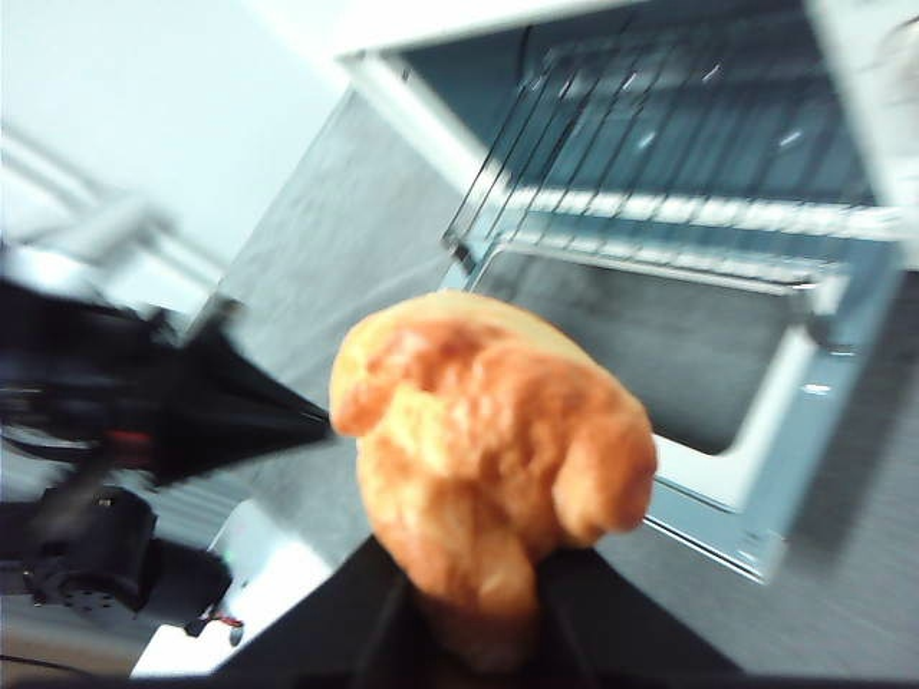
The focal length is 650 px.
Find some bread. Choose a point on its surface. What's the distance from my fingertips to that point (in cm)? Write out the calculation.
Where the fingertips would meet: pixel (476, 498), depth ≈ 12.3 cm
Bread: pixel (480, 445), depth ≈ 8.3 cm
Forward = object depth − fingertip depth = 8.3 − 12.3 = -4.0 cm
Right of the fingertips ≈ 0.0 cm
Down from the fingertips ≈ -1.6 cm
Total distance = √(forward² + right² + down²) = √((-4.0)² + 0.0² + (-1.6)²) = 4.3 cm
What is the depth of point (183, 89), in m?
1.359
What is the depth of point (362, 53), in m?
0.375
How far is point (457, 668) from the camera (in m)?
0.087
